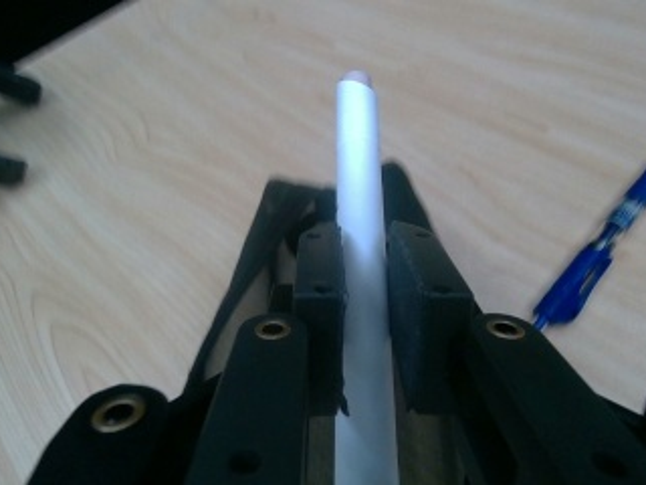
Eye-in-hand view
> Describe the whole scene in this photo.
A black gripper holds a slim white stick-like object upright between its jaws, above a light wood-grain surface. A blue pen lies on the surface to the right. Some dark objects are partly visible at the left edge.
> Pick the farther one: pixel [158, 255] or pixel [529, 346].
pixel [158, 255]
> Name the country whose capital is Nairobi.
Kenya.
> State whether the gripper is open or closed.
Closed around an object.
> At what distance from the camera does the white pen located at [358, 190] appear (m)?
0.121
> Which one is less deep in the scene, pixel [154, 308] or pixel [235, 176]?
pixel [154, 308]
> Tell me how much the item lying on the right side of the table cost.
The photo can't show its price.
